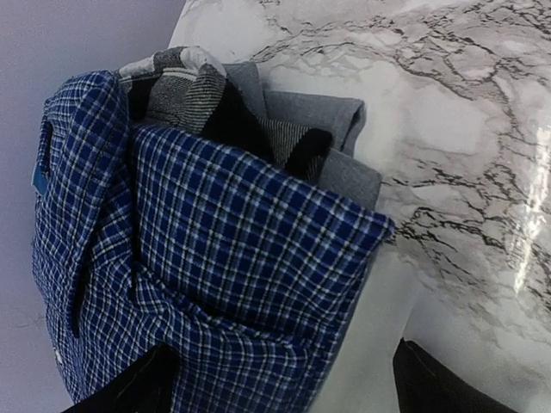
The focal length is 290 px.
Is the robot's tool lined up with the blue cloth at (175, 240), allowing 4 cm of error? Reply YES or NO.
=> NO.
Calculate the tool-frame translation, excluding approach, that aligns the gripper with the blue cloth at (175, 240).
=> 1.3 in left, 1.7 in up.
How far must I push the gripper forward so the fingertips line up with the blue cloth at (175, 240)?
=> About 0.5 in.
